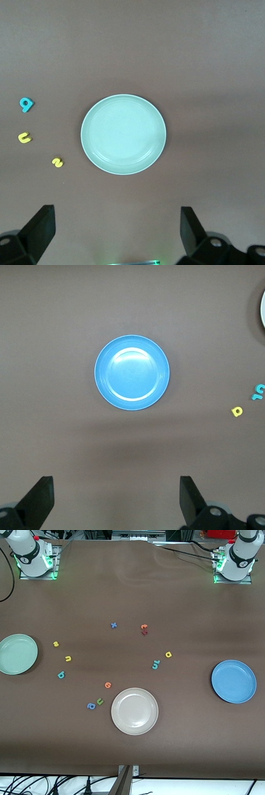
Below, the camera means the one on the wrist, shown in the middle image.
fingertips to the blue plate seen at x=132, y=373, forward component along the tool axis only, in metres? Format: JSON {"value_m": 0.43}
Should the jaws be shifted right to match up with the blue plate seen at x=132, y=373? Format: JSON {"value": true}
